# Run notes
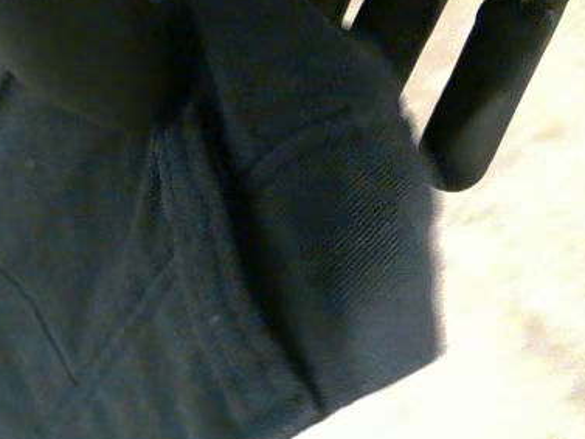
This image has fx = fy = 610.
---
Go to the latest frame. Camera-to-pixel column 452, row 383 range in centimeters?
Roughly 59.4 centimetres.
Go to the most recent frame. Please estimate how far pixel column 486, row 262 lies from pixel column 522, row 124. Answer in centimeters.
About 13.0 centimetres.
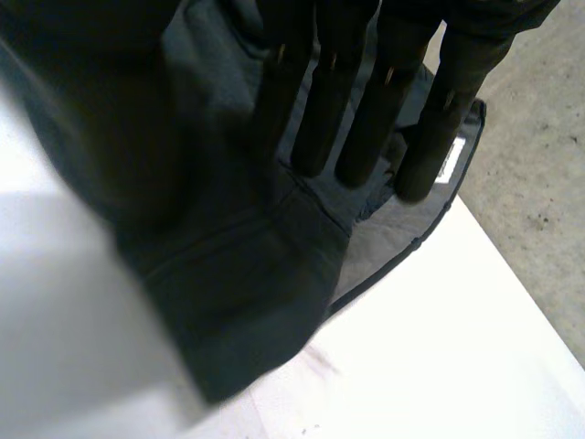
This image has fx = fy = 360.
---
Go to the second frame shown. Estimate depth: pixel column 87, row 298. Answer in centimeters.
The depth is 15.7 centimetres.
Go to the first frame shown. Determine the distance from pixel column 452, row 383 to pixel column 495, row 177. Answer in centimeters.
They're about 19.8 centimetres apart.
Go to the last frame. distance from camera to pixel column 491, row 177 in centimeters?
Roughly 57.7 centimetres.
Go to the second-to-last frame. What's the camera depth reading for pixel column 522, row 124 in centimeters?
That's 55.7 centimetres.
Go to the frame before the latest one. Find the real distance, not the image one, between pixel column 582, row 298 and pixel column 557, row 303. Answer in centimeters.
Roughly 2.1 centimetres in a straight line.
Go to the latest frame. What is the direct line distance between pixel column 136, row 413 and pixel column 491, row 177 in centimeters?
Best guess: 59.7 centimetres.
